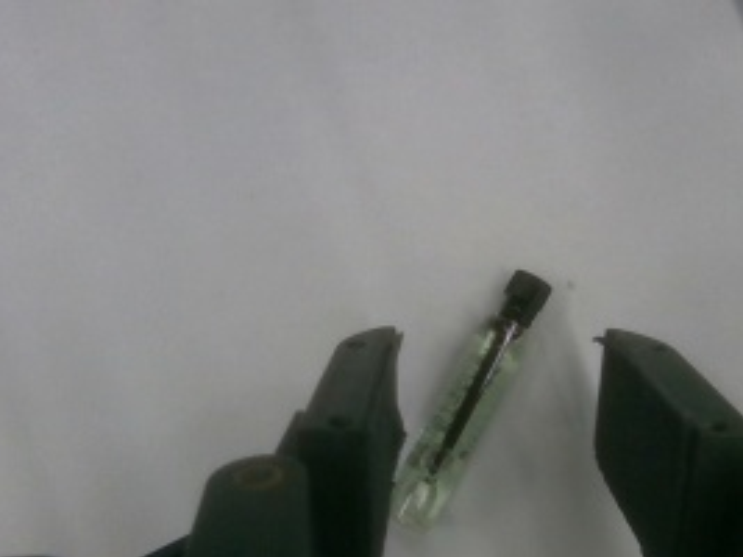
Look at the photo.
Does dragging the black cap at (530, 291) rightward take it away from the middle of the image?
yes
Is the black cap at (530, 291) closer to the left or right edge of the photo?
right
